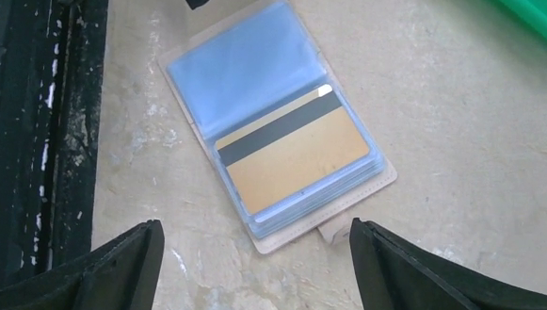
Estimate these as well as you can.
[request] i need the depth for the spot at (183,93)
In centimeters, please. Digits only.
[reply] 28
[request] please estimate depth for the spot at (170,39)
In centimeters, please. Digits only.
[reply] 30
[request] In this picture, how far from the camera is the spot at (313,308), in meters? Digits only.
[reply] 0.26
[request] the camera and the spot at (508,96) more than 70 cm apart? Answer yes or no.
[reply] No
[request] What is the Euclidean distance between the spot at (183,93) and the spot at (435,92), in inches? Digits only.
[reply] 7
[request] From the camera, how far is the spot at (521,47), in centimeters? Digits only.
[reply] 29
